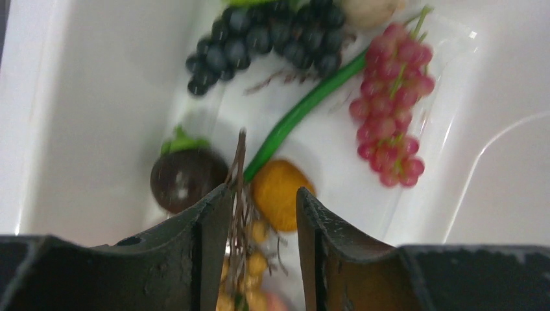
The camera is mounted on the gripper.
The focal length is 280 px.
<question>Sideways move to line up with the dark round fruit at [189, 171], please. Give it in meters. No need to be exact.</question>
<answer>0.06 m left</answer>
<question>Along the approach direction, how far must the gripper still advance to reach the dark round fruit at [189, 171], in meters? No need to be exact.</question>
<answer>0.05 m</answer>
